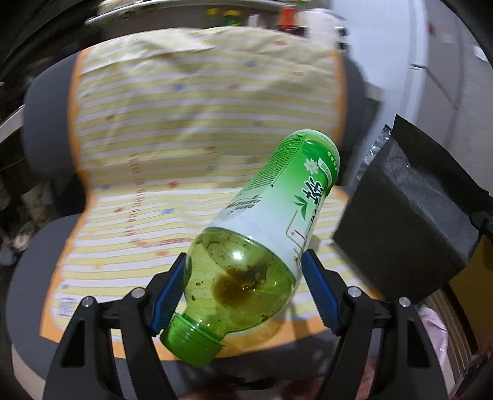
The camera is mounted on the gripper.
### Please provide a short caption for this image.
Gripper holding a tilted green bottle

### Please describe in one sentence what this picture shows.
A gripper with blue-padded jaws holds a tilted green and white plastic bottle, cap downward, in front of a dark chair draped with a striped cloth, while a black open container is visible on the right.

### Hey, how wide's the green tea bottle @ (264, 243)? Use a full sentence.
To grasp the green tea bottle @ (264, 243), the gripper must open about 57 millimetres.

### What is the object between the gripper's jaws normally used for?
Holding a drink

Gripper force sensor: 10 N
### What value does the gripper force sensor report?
The gripper force sensor reports 10 N.

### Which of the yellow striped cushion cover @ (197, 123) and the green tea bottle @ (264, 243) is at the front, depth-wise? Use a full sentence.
Checking the yellow striped cushion cover @ (197, 123) against the green tea bottle @ (264, 243), the one with less depth is the green tea bottle.

